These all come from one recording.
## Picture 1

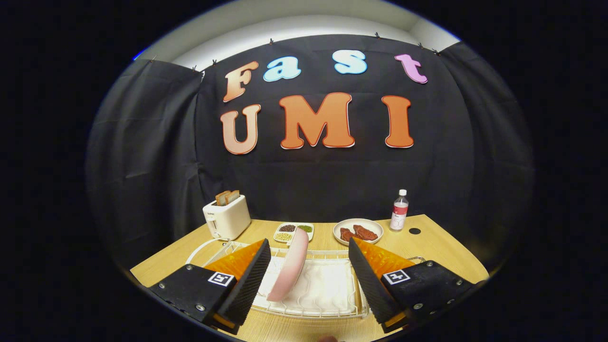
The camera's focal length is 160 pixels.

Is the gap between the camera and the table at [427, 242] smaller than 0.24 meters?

no

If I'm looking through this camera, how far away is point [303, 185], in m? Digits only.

0.748

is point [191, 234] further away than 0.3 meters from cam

yes

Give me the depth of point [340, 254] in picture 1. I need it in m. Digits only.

0.419

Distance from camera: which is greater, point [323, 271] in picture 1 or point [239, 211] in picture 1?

point [239, 211] in picture 1

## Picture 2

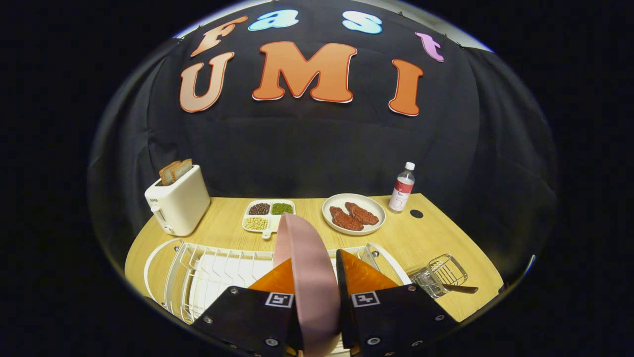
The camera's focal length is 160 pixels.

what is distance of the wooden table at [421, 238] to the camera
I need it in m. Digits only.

0.381

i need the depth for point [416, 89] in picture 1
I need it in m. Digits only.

0.527

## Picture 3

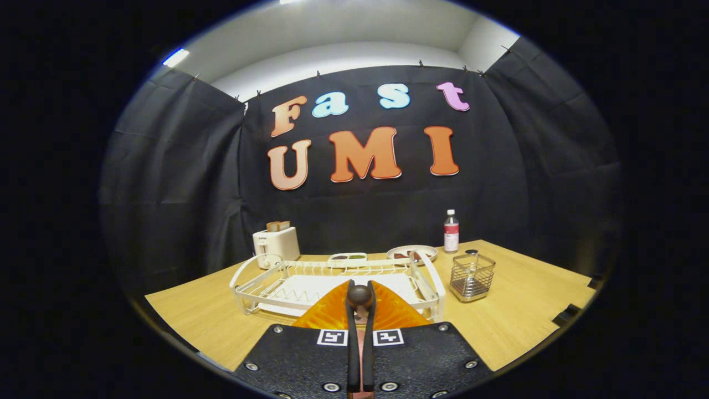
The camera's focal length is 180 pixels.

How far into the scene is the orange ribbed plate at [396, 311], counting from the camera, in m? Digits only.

0.093

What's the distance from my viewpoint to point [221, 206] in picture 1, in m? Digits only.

0.504

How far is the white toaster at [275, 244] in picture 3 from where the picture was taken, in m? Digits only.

0.566

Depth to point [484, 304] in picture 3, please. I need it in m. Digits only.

0.237

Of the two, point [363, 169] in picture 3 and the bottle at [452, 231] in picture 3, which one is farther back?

point [363, 169] in picture 3

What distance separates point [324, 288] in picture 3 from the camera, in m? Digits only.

0.412

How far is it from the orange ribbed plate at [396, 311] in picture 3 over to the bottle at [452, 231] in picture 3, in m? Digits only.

0.619

